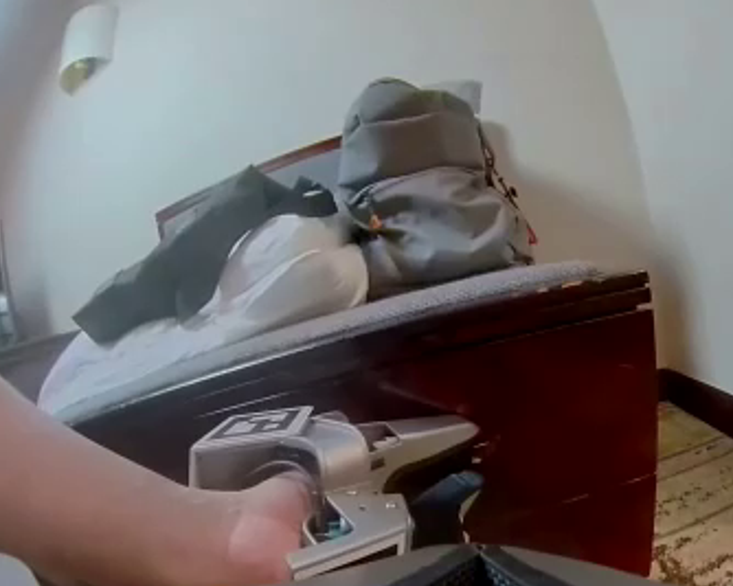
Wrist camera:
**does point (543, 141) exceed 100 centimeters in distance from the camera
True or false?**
false

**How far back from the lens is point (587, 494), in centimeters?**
21.6 centimeters

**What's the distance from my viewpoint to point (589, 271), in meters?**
0.242 meters

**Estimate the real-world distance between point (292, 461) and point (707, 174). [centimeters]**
89.0 centimeters

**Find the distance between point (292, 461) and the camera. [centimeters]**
17.4 centimeters

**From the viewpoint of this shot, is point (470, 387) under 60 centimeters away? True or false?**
true

